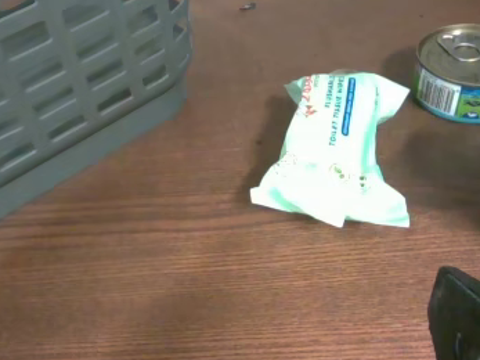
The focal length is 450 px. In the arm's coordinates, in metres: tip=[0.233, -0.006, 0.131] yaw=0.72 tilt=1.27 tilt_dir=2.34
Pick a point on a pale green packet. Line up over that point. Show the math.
Pale green packet: pixel (324, 183)
Spot straight below the gripper: below the picture
Offset right in the picture: about 0.048 m
Offset up in the picture: about 0.114 m
Picture right, in the arm's axes = (cos(yaw), sin(yaw)) = (cos(0.72), sin(0.72)) = (0.752, 0.659)
Picture up, in the arm's axes = (-sin(yaw), cos(yaw)) = (-0.659, 0.752)
Move = offset right * picture right + offset up * picture up = 0.048 * (0.752, 0.659) + 0.114 * (-0.659, 0.752) = (-0.039, 0.117) m
Goal = tip + move = (0.233, -0.006) + (-0.039, 0.117) = (0.194, 0.111) m
Distance to move = sqrt((-0.039)^2 + 0.117^2) = 0.123 m
Lined up already (within 0.02 m)? 0.123 >= 0.02, so no
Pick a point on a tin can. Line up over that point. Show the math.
Tin can: pixel (477, 61)
Spot straight below the gripper: below the picture
Offset right in the picture: about 0.171 m
Offset up in the picture: about 0.210 m
Picture right, in the arm's axes = (cos(yaw), sin(yaw)) = (cos(0.72), sin(0.72)) = (0.752, 0.659)
Picture up, in the arm's axes = (-sin(yaw), cos(yaw)) = (-0.659, 0.752)
Move = offset right * picture right + offset up * picture up = 0.171 * (0.752, 0.659) + 0.210 * (-0.659, 0.752) = (-0.010, 0.271) m
Goal = tip + move = (0.233, -0.006) + (-0.010, 0.271) = (0.223, 0.265) m
Distance to move = sqrt((-0.010)^2 + 0.271^2) = 0.271 m
Lined up already (within 0.02 m)? 0.271 >= 0.02, so no
